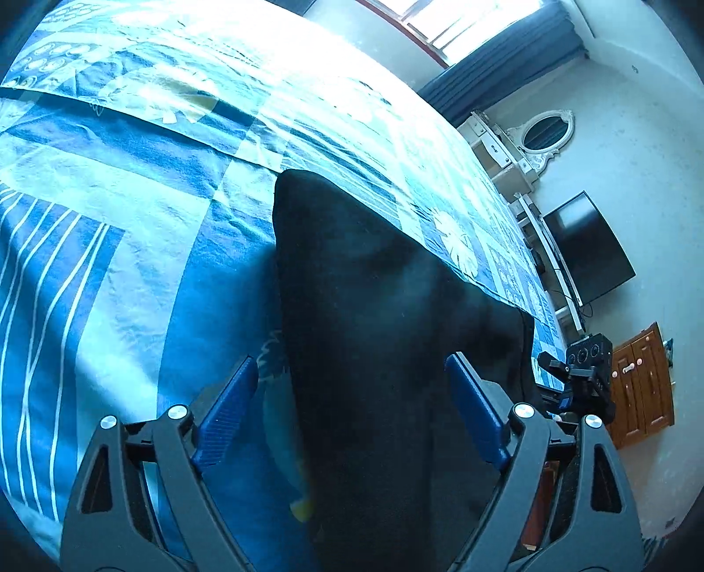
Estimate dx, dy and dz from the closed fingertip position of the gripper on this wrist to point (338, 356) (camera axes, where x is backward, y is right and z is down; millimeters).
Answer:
(0, -6, 1)

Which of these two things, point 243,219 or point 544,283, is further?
point 544,283

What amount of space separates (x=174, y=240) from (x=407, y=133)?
58.4cm

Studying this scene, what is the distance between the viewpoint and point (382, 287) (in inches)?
6.74

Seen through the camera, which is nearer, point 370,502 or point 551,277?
point 370,502

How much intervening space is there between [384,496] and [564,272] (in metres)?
2.182

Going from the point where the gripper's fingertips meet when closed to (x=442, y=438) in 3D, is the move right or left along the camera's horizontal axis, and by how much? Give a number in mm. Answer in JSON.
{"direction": "right", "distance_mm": 61}

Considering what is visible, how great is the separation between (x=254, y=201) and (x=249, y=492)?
0.588 feet

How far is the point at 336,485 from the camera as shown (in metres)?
0.105

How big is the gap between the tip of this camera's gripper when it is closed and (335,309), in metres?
0.025

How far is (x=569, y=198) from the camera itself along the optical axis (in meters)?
1.860

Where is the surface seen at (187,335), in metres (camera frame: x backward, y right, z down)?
(-0.111, -0.079, 0.024)

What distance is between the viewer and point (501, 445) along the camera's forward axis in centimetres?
6.0

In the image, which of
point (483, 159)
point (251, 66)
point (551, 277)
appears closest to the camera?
point (251, 66)

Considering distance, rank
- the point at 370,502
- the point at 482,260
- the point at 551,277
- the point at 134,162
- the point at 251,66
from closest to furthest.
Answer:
the point at 370,502, the point at 134,162, the point at 251,66, the point at 482,260, the point at 551,277

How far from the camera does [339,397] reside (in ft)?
0.404

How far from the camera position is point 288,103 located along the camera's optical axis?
0.925 ft

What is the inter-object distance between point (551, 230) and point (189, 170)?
2.449 metres

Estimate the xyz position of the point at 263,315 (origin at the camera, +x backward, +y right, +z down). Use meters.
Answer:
(-0.144, -0.049, 0.018)

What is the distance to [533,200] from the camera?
2173mm

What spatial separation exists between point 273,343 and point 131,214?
0.112 meters

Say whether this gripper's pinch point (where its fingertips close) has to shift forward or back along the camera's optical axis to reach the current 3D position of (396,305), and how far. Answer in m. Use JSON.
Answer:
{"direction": "forward", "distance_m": 0.042}

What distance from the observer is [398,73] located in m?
2.346

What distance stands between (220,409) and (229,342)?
52 mm

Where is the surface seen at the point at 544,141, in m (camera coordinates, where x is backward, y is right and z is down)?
(-2.139, 2.145, -1.588)

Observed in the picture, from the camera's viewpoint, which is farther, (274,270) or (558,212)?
(558,212)

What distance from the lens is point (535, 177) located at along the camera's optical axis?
7.060ft
